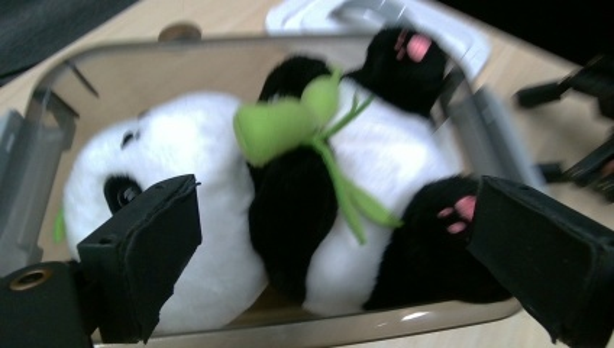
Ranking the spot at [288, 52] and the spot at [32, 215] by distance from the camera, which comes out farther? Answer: spot at [288, 52]
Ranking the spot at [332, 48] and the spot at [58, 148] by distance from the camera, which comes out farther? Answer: spot at [332, 48]
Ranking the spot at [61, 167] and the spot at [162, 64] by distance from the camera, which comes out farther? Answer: spot at [162, 64]
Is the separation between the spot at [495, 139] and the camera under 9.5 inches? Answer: yes
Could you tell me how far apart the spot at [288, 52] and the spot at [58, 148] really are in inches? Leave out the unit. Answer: 5.5
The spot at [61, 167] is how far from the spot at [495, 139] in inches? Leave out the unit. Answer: 9.3
